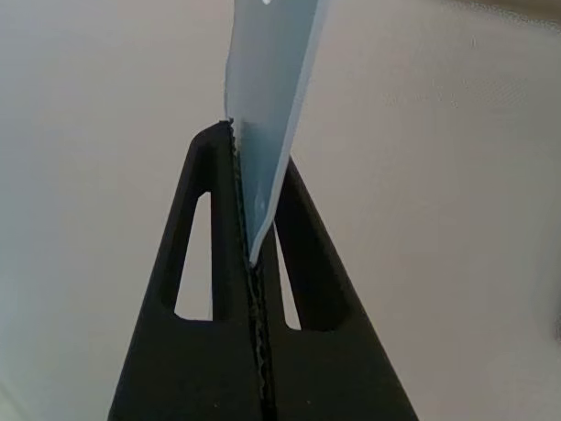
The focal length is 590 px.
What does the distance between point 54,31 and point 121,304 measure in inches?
11.03

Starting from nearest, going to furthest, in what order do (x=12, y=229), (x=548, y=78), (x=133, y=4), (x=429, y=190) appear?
(x=548, y=78)
(x=429, y=190)
(x=133, y=4)
(x=12, y=229)

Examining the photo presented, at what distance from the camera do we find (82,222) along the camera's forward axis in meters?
0.578

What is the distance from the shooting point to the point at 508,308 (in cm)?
30.3

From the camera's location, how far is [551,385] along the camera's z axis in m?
0.307

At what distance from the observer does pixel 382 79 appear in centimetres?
29.2

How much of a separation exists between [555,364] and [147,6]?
308 millimetres

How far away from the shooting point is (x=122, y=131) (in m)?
0.464

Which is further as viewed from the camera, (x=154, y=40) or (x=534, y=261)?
(x=154, y=40)

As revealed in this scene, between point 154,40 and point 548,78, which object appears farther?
point 154,40

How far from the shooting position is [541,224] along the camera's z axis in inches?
10.79

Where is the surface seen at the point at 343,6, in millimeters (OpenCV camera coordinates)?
(29, -98, 287)

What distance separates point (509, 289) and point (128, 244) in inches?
13.25

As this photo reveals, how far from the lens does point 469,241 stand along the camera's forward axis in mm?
300

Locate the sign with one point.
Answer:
(286, 27)

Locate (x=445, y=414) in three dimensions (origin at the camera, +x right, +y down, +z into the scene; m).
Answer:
(0.090, 0.115, 0.359)

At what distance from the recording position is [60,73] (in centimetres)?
49.3

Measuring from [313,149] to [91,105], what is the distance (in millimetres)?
232
